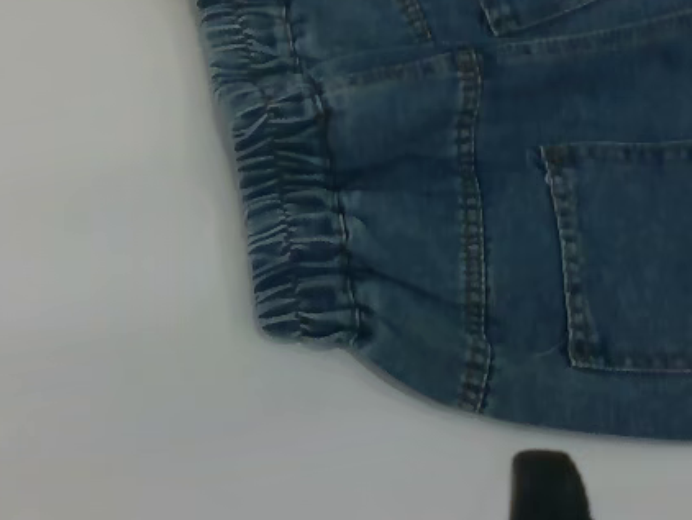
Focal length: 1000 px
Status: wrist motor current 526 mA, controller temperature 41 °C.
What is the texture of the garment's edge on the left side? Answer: Gathered and ruffled
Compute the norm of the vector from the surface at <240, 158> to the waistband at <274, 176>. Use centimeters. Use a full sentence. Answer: distance from the surface at <240, 158> to the waistband at <274, 176> is roughly 1.8 centimetres
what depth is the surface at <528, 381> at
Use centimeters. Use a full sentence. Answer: The surface at <528, 381> appears at a camera distance of 42.0 centimetres.
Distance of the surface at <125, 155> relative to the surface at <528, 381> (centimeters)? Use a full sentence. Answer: From the surface at <528, 381> to the surface at <125, 155> it is 20.8 centimetres.
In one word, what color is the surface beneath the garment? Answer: White
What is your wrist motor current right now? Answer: My wrist motor current is 526 mA.
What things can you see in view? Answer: I can see a blue denim garment on a pale surface and a dark gripper tip at the bottom edge.
